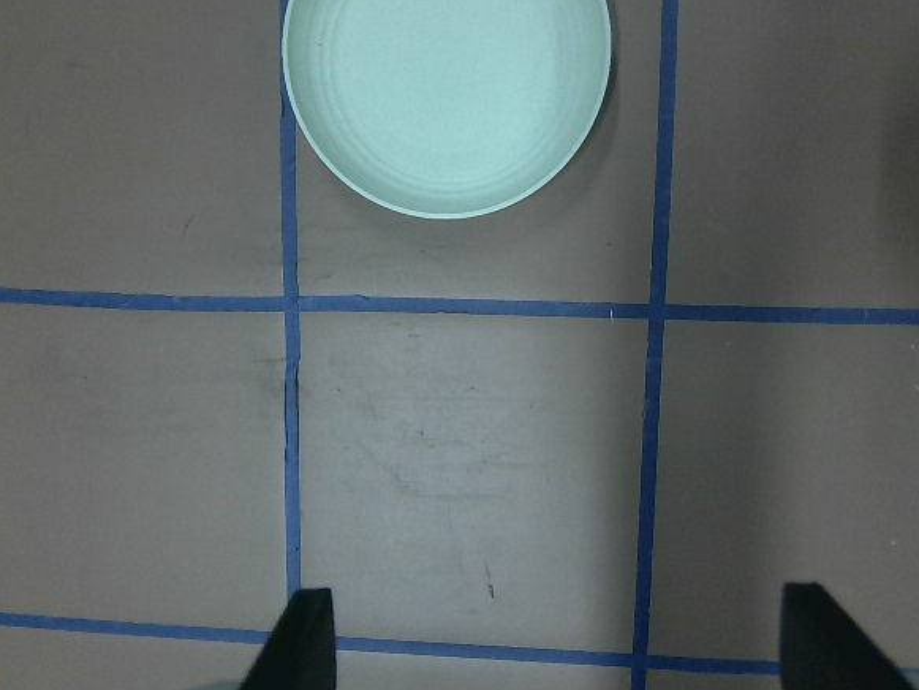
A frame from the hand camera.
Work out whether, in its camera frame, the gripper shifts up or down to point straight at the pale green plate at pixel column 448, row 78.
Options: down | up

up

If the hand keeps moving straight where it points, how far until the fingertips are level with the pale green plate?
Options: 48.3 cm | 32.4 cm

32.4 cm

How far apart sideways are the gripper tips and the pale green plate, and in what direction?
Options: right by 4.3 cm | left by 4.3 cm

left by 4.3 cm

